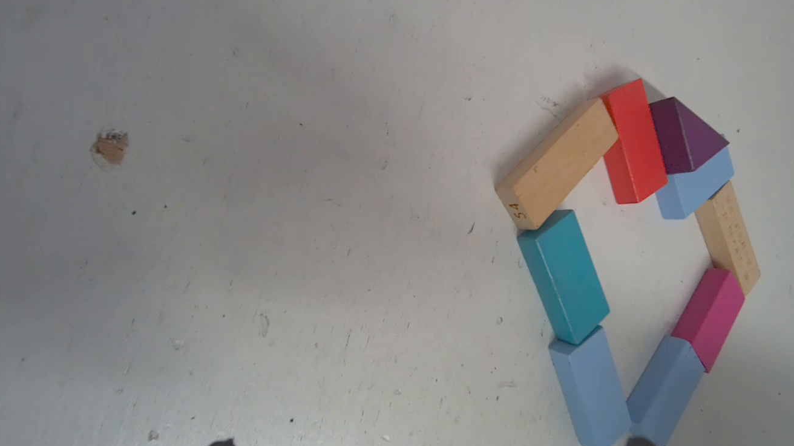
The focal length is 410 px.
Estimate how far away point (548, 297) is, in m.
0.214
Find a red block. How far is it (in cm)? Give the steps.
Pixel: (632, 145)
Opposite edges: (615, 88), (644, 199)
Apparent size = sqrt((644 - 615)^2 + (199 - 88)^2) = 115 px
Physical size ≈ 6.2 cm
Depth = focal length * physical size / apparent size = 410 * 6.2 / 115 = 22.1 cm
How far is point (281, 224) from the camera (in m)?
0.161
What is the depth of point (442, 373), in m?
0.193
